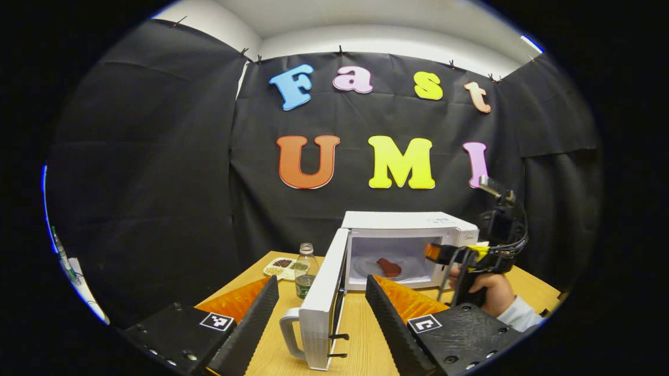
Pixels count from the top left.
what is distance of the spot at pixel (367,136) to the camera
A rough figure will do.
890 millimeters
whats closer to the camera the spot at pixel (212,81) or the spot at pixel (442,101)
the spot at pixel (212,81)
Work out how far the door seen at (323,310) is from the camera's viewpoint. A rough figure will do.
135 millimeters
